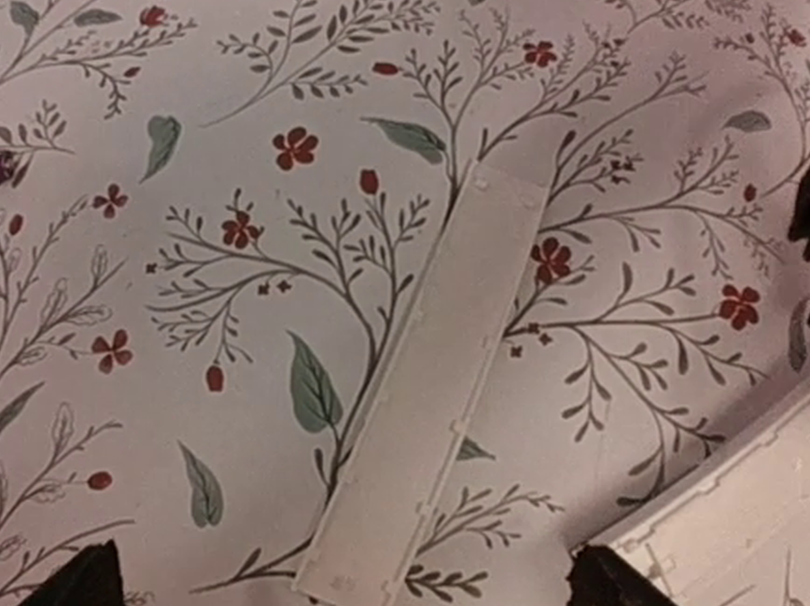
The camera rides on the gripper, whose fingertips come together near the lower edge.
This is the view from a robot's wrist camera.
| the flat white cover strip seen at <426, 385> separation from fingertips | 9.8 centimeters |
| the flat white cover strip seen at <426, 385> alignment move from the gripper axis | 2.4 centimeters right, then 2.7 centimeters down |
